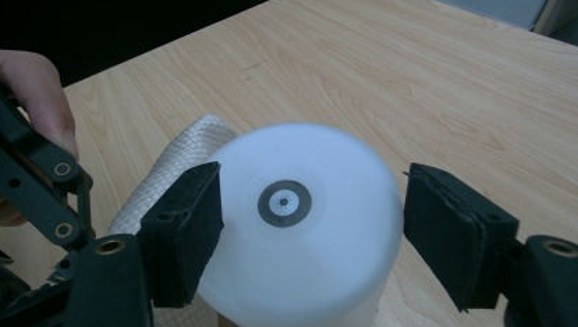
is the camera less than 30 centimetres away from the spot at (29, 162)

Yep.

How far away does the spot at (521, 301) sit from the point where this was shot (centimetres)? Roughly is fine. Answer in a sentence.

The distance from the camera to the spot at (521, 301) is 6 centimetres.

Which is nearer to us in this shot, the spot at (61, 98) or the spot at (518, 178)? Answer in a sentence.

Between the spot at (61, 98) and the spot at (518, 178), the one that comes first in depth is the spot at (61, 98).

At what distance from the camera does the spot at (414, 82) appear (centimetres)? Roughly is fine. Answer in a sentence.

The spot at (414, 82) sits 32 centimetres from the camera.

in the picture how much farther away the spot at (548, 226) is than the spot at (314, 246)
[centimetres] Roughly is fine. Answer in a sentence.

The spot at (548, 226) sits deeper in the scene than the spot at (314, 246), by 12 centimetres.

Let me check the distance from the spot at (414, 82) to the spot at (548, 226). [centimetres] Roughly is fine. Answer in a sentence.

From the spot at (414, 82) to the spot at (548, 226) it is 18 centimetres.

